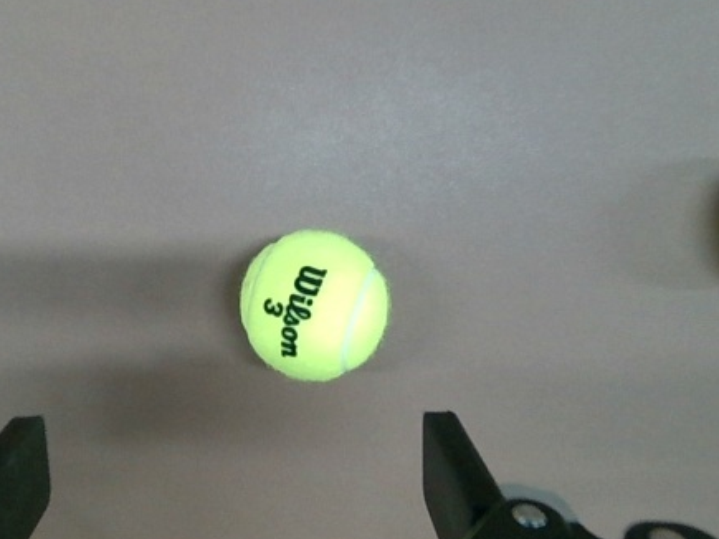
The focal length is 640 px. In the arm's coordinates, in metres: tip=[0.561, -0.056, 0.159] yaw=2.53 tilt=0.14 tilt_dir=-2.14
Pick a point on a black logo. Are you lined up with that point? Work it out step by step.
Black logo: pixel (291, 313)
Where the gripper would land: (253, 339)
Error right in the picture ≈ 0.017 m
Error up in the picture ≈ 0.012 m
Picture right, in the arm's axes = (cos(yaw), sin(yaw)) = (cos(2.53), sin(2.53)) = (-0.819, 0.574)
Picture up, in the arm's axes = (-sin(yaw), cos(yaw)) = (-0.574, -0.819)
Move = error right × picture right + error up × picture up = 0.017 × (-0.819, 0.574) + 0.012 × (-0.574, -0.819) = (-0.021, 0.000) m
Goal = tip + move = (0.561, -0.056) + (-0.021, 0.000) = (0.540, -0.056) m
Distance to move = √((-0.021)² + 0.000²) = 0.021 m
Lined up (within 0.02 m)? 0.021 ≥ 0.02, so no
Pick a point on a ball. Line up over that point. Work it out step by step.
Ball: pixel (313, 288)
Where the gripper would land: (253, 339)
Error right in the picture ≈ 0.026 m
Error up in the picture ≈ 0.022 m
Picture right, in the arm's axes = (cos(yaw), sin(yaw)) = (cos(2.53), sin(2.53)) = (-0.819, 0.574)
Picture up, in the arm's axes = (-sin(yaw), cos(yaw)) = (-0.574, -0.819)
Move = error right × picture right + error up × picture up = 0.026 × (-0.819, 0.574) + 0.022 × (-0.574, -0.819) = (-0.034, -0.003) m
Goal = tip + move = (0.561, -0.056) + (-0.034, -0.003) = (0.527, -0.059) m
Distance to move = √((-0.034)² + (-0.003)²) = 0.034 m
Already lined up (within 0.02 m)? 0.034 ≥ 0.02, so no
